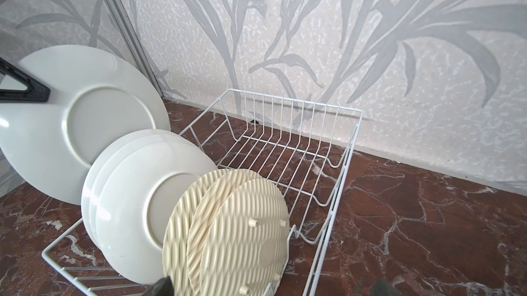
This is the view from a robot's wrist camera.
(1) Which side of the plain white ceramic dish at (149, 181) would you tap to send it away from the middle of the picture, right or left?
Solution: Right
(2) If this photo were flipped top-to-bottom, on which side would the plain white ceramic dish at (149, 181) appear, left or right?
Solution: Left
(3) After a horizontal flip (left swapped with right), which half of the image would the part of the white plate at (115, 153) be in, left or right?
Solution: Right
